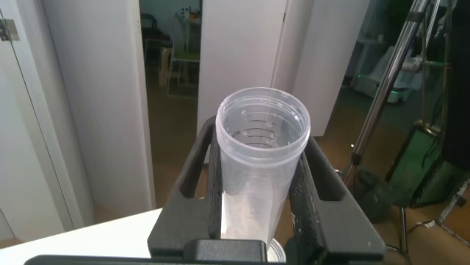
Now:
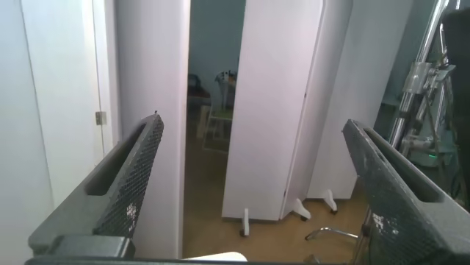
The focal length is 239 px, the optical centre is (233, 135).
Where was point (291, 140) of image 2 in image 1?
[268, 73]
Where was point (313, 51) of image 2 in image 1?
out of view
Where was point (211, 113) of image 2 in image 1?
[174, 56]
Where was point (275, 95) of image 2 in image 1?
[250, 17]
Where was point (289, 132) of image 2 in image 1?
[267, 64]
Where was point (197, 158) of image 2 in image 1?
[162, 106]
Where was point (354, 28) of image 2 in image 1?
out of view
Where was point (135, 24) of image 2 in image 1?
out of view
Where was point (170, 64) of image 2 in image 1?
out of view
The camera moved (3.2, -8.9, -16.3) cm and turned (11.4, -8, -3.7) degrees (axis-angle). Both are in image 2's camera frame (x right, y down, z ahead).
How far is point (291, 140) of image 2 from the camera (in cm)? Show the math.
Match in image 1: (268, 73)
Lens distortion: small
Corrected for the turn = (268, 73) rotated by (-11.4, 8, 3.7) degrees = (304, 124)
Disparity in y = 124 - 140 = -16 px
Pixels from centre = 124 - 135 = -11 px
Depth = (focal length * move down - pixels from centre * move ahead) / disparity = (239 * (-8.9) - (-11) * (-16.3)) / (-16) = (-2127.1 - 179.3) / (-16) = -2306.4 / (-16) = 144.2 cm
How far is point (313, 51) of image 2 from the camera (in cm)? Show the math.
Match in image 1: out of view, so can't triangulate
Depth ≈ 123.5 cm
